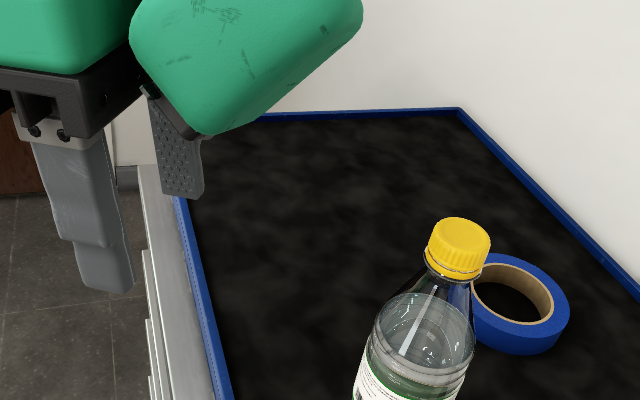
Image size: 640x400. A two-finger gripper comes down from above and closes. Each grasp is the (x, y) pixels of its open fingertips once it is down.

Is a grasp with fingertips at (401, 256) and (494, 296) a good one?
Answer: Yes

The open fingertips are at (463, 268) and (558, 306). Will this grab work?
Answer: No

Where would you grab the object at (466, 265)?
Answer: [[401, 257], [494, 294]]

